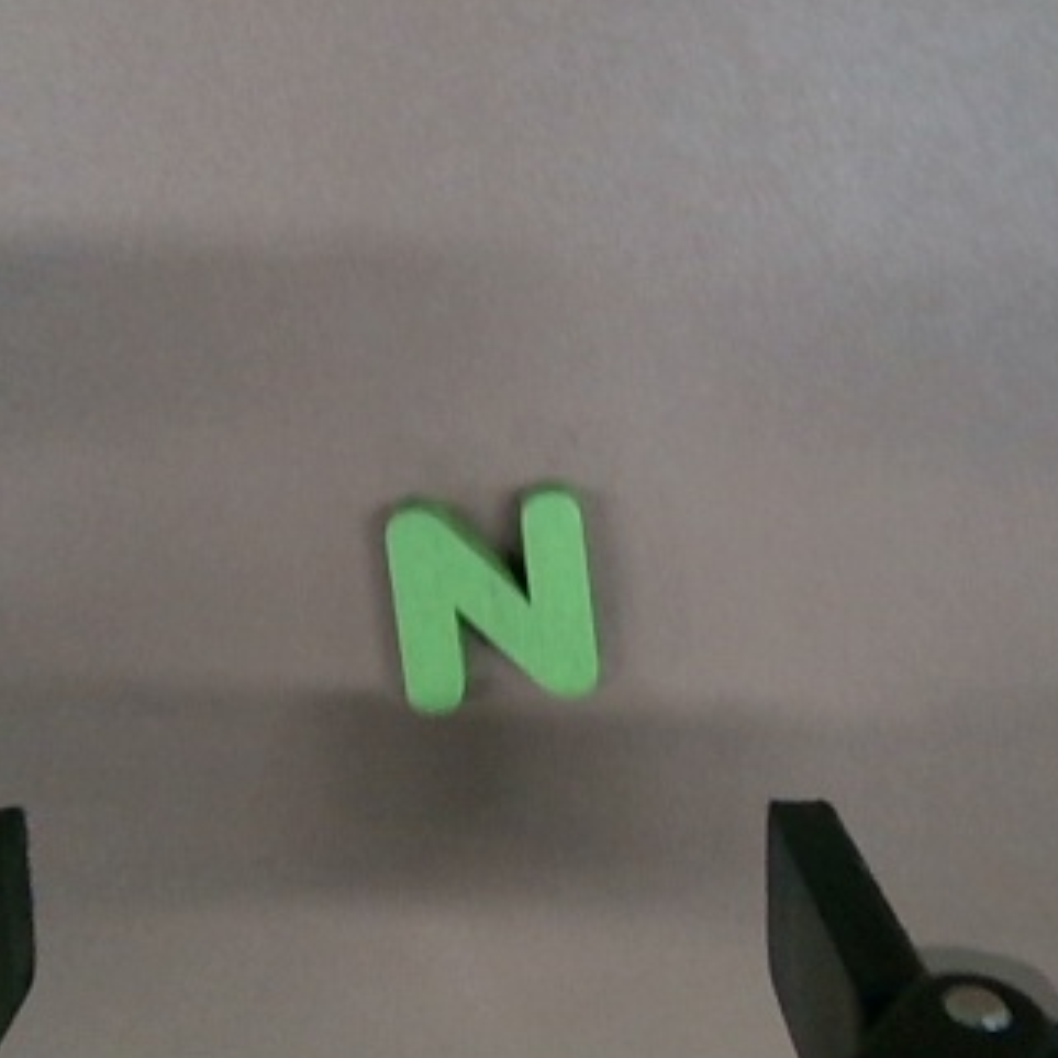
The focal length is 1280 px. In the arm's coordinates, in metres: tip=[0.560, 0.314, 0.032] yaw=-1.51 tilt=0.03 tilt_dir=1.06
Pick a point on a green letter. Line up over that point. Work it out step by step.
Green letter: at (449, 581)
Where the gripper would land: (417, 716)
Gap right in the image ~ 0.005 m
Gap up in the image ~ 0.024 m
Image right, in the arm's axes = (cos(yaw), sin(yaw)) = (cos(-1.51), sin(-1.51)) = (0.061, -0.998)
Image up, in the arm's axes = (-sin(yaw), cos(yaw)) = (0.998, 0.061)
Move = gap right * image right + gap up * image up = 0.005 * (0.061, -0.998) + 0.024 * (0.998, 0.061) = (0.024, -0.004) m
Target = tip + move = (0.560, 0.314) + (0.024, -0.004) = (0.584, 0.310) m
Distance to move = sqrt(0.024**2 + (-0.004)**2) = 0.024 m
Lined up before the move (within 0.02 m)? 0.024 >= 0.02, so no
